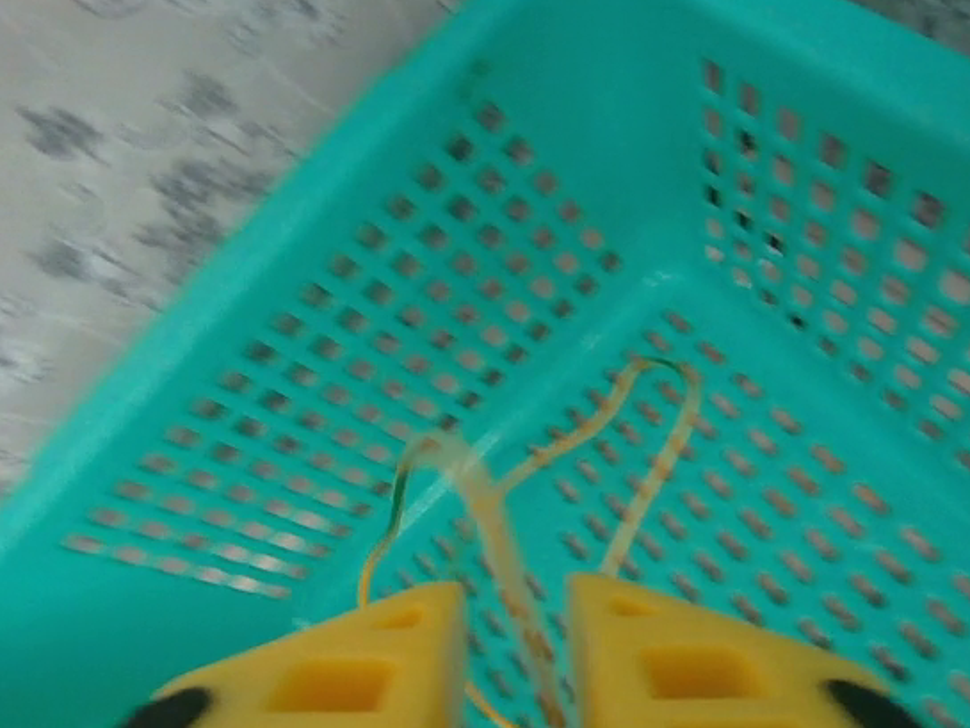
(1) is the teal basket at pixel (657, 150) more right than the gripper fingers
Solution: Yes.
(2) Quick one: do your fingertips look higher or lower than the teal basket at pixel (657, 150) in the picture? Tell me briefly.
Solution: In the picture, the fingertips appear lower than the teal basket at pixel (657, 150).
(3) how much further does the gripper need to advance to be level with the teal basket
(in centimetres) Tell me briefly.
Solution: 11.7 cm from the fingertips.
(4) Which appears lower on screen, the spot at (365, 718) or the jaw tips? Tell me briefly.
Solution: The spot at (365, 718) is lower in the picture.
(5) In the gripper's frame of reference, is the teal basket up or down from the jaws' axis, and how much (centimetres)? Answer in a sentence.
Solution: Jog 4.1 cm up.
